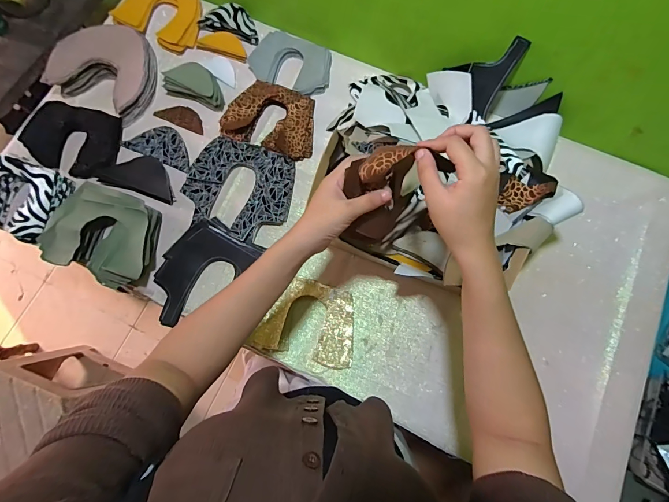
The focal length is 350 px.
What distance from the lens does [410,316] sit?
23.24 inches

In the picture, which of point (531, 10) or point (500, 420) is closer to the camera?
point (500, 420)

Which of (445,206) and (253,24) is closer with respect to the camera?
(445,206)

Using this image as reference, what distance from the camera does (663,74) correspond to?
0.499 m

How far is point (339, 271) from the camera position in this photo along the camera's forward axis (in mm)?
610

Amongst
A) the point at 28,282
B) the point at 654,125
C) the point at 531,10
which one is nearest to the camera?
the point at 531,10

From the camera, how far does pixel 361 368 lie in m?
0.571

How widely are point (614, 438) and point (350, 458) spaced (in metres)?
0.503

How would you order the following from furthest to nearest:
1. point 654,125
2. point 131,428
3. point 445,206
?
point 654,125, point 445,206, point 131,428

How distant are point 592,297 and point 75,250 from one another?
2.813ft

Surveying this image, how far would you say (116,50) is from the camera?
682 mm

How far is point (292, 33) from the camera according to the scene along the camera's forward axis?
0.726 metres

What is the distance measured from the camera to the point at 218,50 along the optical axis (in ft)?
2.356

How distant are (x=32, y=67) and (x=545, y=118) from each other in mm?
1016

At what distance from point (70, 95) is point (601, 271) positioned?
1.030 metres

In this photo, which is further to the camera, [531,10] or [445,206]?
[531,10]

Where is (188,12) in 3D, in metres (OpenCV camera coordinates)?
(-0.307, -0.499, 0.727)

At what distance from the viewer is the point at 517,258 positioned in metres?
0.509

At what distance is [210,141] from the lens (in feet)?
2.148

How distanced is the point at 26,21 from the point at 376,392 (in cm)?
102.0

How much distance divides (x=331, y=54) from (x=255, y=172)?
0.995 feet

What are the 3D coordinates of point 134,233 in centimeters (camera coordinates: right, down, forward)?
(-33.3, -2.8, 57.9)

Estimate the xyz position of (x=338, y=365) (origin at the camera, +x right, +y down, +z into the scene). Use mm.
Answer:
(6, 188, 572)
